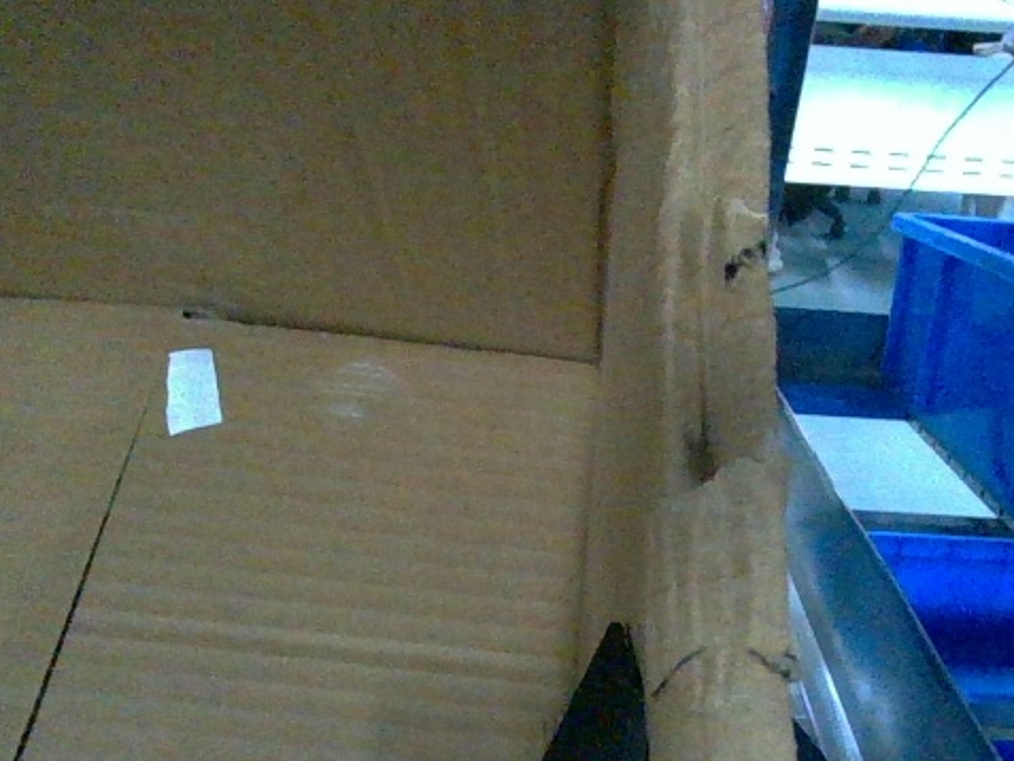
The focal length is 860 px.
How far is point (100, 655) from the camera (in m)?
0.237
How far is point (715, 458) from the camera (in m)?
0.073
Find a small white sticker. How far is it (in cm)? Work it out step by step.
Pixel: (194, 387)
Edge pixels: (166, 393), (217, 388)
Size in pixels = √((217 - 166)² + (393 - 388)²) = 51 px
Physical size ≈ 1.6 cm
Distance = focal length × physical size / size in pixels = 860 × 1.6 / 51 = 27.0 cm
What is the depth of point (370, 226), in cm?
24.1
